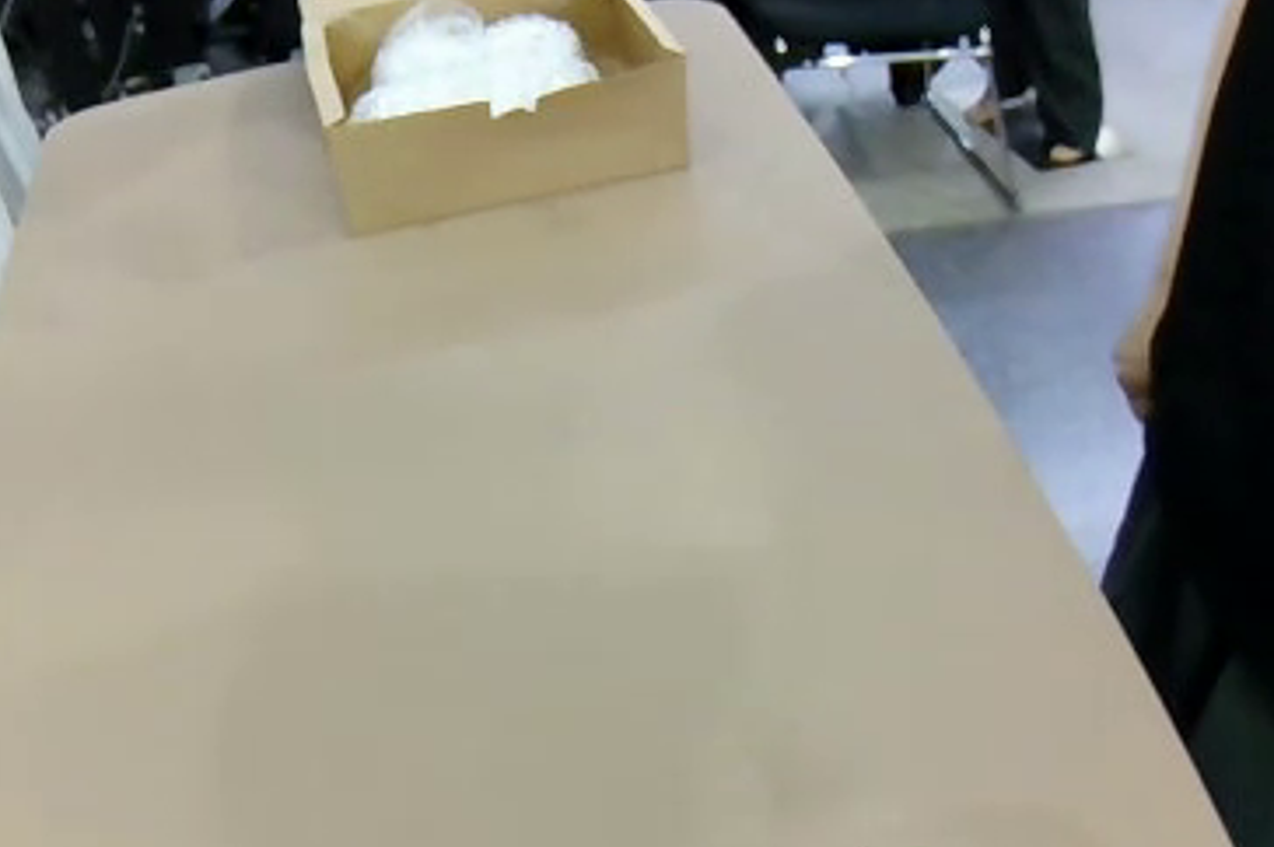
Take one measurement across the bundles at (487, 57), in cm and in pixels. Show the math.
Real span: about 14.6 cm
Edges: (377, 61), (587, 55)
Span in the image = sqrt((587 - 377)^2 + (61 - 55)^2) = 210 px
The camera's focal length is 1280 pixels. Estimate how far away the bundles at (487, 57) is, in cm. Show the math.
Depth = focal length * real span / span in the image = 1280 * 14.6 / 210 = 89.0 cm
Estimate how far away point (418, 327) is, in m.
0.761
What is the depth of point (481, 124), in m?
0.798
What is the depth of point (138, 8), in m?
2.740
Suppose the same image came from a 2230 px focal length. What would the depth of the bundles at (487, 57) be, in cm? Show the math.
Depth = focal length * real span / span in the image = 2230 * 14.6 / 210 = 155.0 cm
